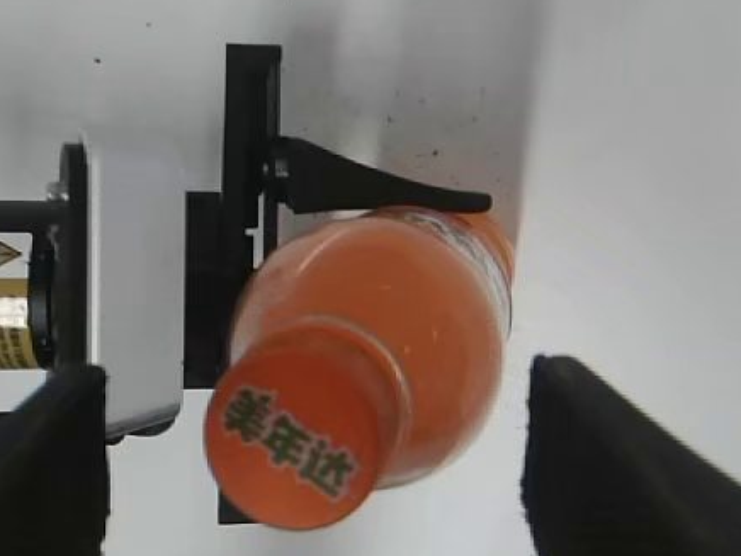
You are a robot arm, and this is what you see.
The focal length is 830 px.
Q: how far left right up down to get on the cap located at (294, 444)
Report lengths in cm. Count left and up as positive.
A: 0.4, -0.5
